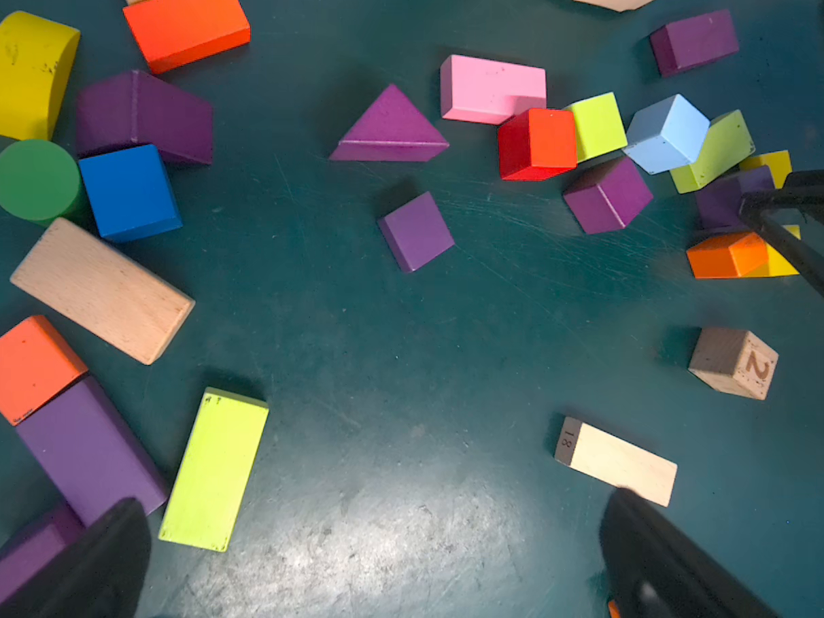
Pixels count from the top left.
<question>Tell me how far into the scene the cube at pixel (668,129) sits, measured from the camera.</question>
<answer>Roughly 10.4 inches</answer>
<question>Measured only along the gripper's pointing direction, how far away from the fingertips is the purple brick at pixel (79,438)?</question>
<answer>Roughly 2.8 inches</answer>
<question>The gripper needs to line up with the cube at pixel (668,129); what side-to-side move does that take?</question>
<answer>6.7 inches right</answer>
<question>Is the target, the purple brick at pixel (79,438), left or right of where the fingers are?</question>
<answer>Left</answer>
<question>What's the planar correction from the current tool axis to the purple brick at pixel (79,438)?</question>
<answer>4.7 inches left, 2.4 inches down</answer>
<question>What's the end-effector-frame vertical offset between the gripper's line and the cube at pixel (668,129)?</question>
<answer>1.0 inches up</answer>
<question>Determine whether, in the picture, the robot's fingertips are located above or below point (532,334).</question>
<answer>Below</answer>
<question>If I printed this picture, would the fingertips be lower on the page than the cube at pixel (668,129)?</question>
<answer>Yes</answer>
